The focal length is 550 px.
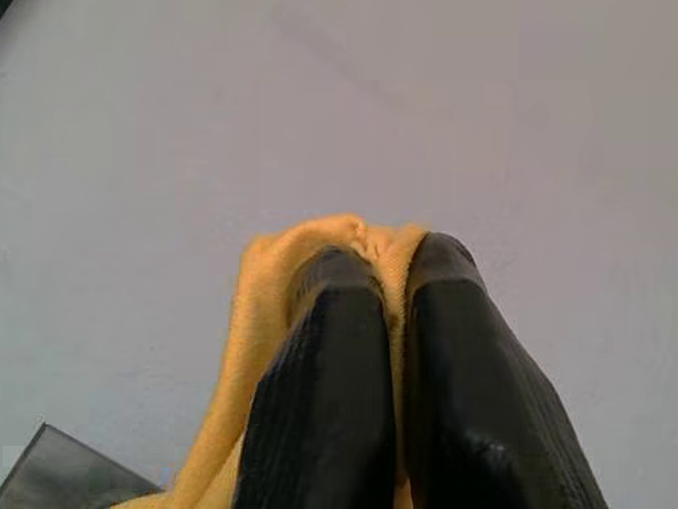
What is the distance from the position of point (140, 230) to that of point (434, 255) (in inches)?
16.26

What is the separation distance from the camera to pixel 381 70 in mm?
465

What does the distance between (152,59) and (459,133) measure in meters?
0.279

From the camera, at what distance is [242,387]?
9.3 cm

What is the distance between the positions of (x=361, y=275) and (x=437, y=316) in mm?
14

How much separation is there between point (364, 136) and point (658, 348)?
29.9 cm

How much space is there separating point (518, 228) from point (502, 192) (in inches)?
1.32

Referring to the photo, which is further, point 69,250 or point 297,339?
point 69,250

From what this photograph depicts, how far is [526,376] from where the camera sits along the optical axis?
0.064 m

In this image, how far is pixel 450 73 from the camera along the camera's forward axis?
1.524 ft

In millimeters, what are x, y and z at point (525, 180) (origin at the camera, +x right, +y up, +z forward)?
(159, 63, 454)

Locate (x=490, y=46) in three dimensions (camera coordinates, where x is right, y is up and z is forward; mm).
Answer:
(136, 186, 467)

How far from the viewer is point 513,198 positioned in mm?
452

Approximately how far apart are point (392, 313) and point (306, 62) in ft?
1.400

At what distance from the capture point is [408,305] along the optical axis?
77 mm

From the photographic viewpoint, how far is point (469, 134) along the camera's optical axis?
45.8 centimetres

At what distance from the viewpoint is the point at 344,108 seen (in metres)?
0.462

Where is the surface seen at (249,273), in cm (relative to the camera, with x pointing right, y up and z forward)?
(-1.6, -0.3, 9.8)

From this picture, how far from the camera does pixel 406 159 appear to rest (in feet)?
1.498

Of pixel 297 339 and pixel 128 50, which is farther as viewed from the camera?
pixel 128 50

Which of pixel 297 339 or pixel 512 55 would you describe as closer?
pixel 297 339
